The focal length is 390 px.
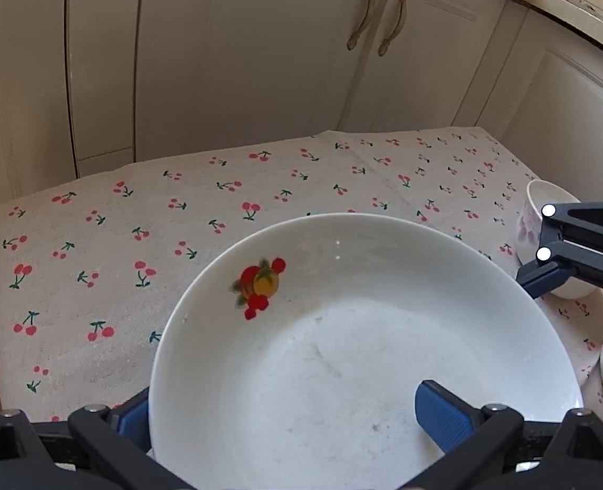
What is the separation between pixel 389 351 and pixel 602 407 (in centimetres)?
19.0

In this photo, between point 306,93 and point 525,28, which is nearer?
point 306,93

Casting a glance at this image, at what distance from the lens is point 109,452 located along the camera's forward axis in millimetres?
67

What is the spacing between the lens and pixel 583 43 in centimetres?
57.5

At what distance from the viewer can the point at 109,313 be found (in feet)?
0.59

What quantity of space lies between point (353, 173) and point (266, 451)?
236 millimetres

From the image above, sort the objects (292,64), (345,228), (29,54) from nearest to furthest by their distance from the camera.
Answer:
(345,228) < (29,54) < (292,64)

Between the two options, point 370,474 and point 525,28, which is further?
point 525,28

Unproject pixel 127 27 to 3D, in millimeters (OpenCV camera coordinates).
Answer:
(-198, -260, 378)

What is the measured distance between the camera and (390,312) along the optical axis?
7.39 inches

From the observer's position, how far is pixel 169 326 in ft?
0.43

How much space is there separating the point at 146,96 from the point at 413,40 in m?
0.48

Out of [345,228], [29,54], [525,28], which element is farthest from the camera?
[525,28]

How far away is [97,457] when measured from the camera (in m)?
0.07

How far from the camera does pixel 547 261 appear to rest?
17.3 cm

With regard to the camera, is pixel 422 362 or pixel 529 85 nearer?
pixel 422 362

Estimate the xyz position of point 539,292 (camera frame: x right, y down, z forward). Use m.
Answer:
(0.121, 0.021, 0.173)

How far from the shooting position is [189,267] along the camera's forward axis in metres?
0.21

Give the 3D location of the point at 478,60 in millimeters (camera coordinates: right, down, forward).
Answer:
(411, -446, 792)

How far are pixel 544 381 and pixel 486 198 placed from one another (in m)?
0.24

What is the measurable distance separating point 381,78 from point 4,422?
2.406 feet

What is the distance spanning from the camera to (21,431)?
6.9cm

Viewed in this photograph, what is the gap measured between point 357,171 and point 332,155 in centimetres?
2.6
